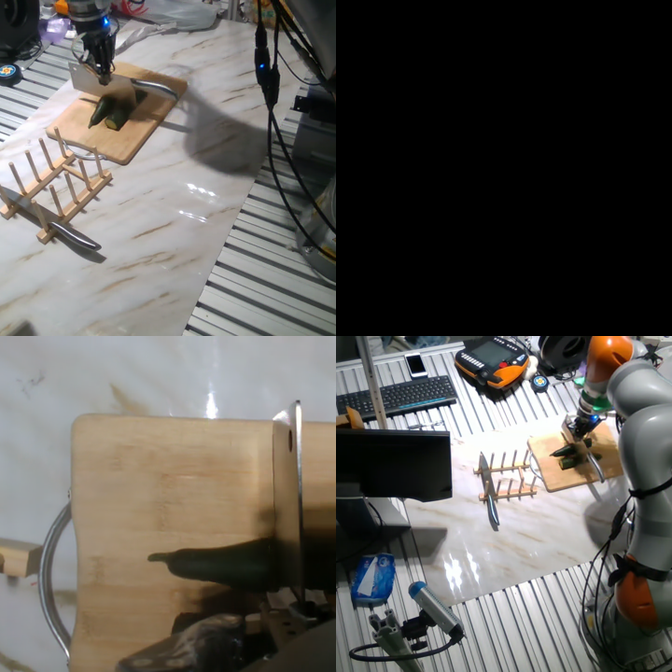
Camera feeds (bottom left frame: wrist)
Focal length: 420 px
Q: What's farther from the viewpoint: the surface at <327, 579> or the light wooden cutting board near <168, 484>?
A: the light wooden cutting board near <168, 484>
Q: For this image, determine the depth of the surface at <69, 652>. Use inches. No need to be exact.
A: approx. 12 in
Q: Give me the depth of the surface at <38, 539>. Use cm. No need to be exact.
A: approx. 33 cm
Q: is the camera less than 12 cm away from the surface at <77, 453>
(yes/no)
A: no
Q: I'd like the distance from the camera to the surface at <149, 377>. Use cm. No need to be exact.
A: approx. 31 cm
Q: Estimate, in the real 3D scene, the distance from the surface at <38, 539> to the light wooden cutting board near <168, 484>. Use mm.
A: approx. 109 mm
